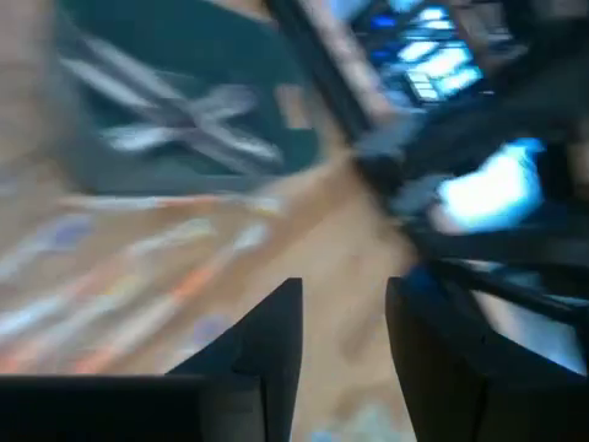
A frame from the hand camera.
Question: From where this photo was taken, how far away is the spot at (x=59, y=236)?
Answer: Depth: 25.3cm.

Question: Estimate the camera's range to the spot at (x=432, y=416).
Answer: 7.4cm, roughly.

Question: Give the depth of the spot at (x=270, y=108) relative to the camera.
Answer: That's 38.4cm.

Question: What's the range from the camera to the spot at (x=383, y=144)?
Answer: That's 53.5cm.

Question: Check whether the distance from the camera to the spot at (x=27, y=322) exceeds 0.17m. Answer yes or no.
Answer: Yes

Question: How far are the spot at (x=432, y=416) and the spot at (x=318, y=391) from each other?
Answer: I'd say 28.8cm.

